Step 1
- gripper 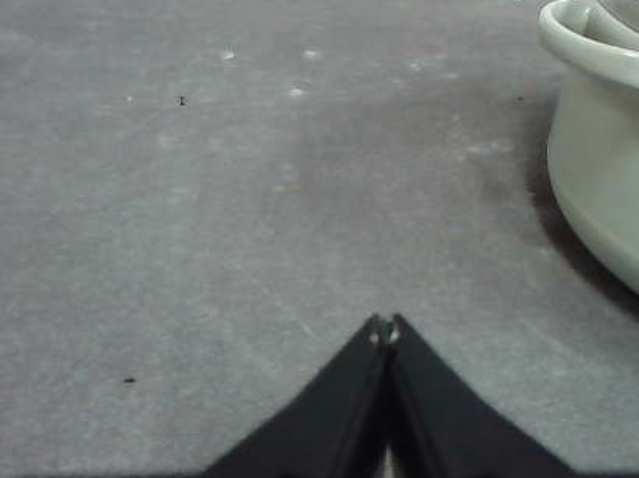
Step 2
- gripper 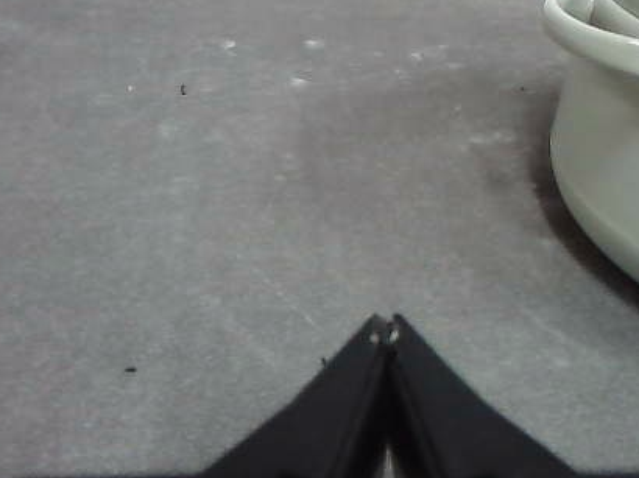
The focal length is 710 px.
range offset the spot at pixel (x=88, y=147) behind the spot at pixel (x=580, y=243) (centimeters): 6.9
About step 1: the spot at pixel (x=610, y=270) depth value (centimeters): 30.7
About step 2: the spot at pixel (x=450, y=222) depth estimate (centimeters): 35.8
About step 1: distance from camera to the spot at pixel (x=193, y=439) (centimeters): 26.0
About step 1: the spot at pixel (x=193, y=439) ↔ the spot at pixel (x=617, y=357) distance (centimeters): 17.2
